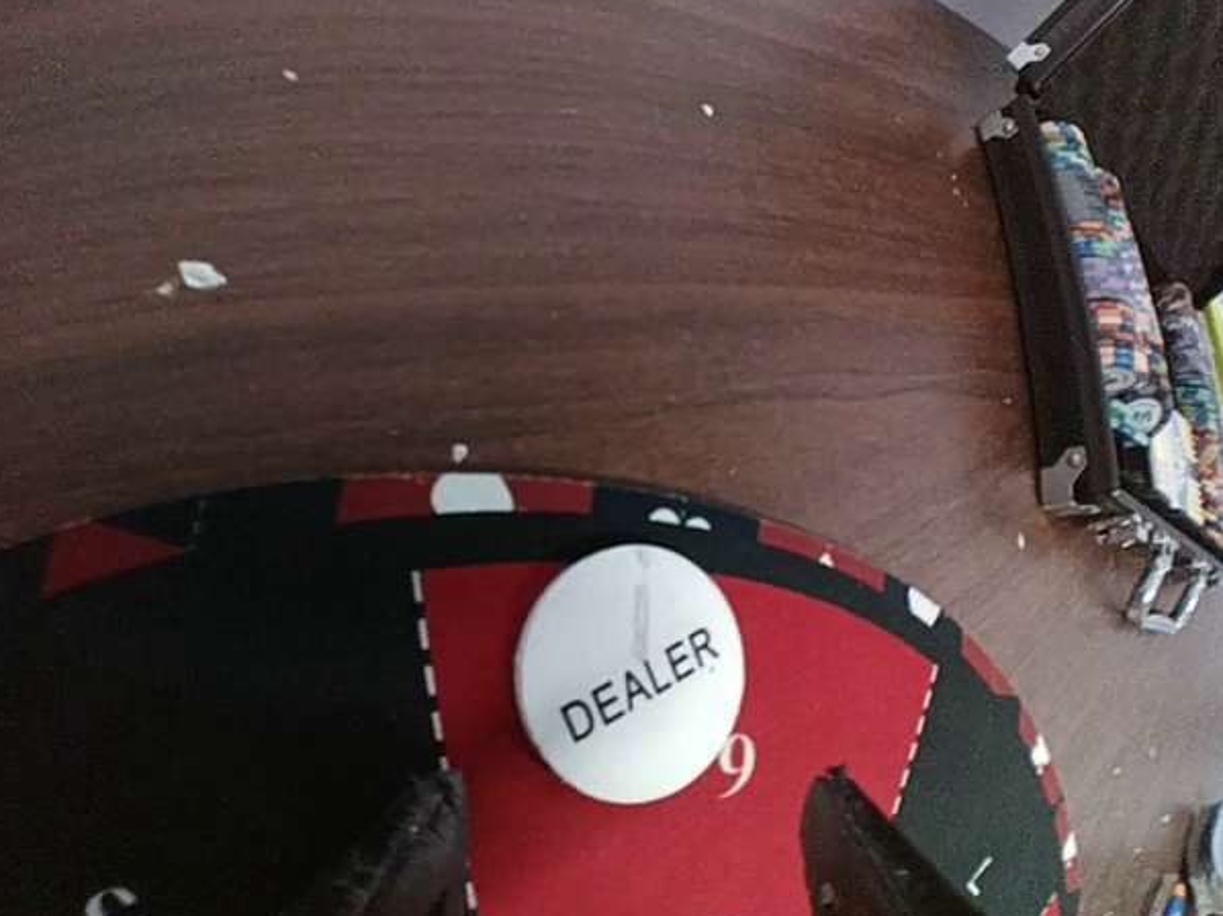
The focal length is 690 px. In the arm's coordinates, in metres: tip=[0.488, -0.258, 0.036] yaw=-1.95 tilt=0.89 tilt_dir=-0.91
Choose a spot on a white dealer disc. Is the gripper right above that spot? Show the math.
White dealer disc: at (630, 663)
Where the gripper would land: (576, 790)
Gap right in the image ≈ 0.010 m
Gap up in the image ≈ 0.022 m
Image right, in the arm's axes = (cos(yaw), sin(yaw)) = (cos(-1.95), sin(-1.95)) = (-0.370, -0.929)
Image up, in the arm's axes = (-sin(yaw), cos(yaw)) = (0.929, -0.370)
Move = gap right × image right + gap up × image up = 0.010 × (-0.370, -0.929) + 0.022 × (0.929, -0.370) = (0.017, -0.017) m
Goal = tip + move = (0.488, -0.258) + (0.017, -0.017) = (0.505, -0.275) m
Length of the move = √(0.017² + (-0.017)²) = 0.024 m
Lined up (within 0.02 m)? 0.024 ≥ 0.02, so no
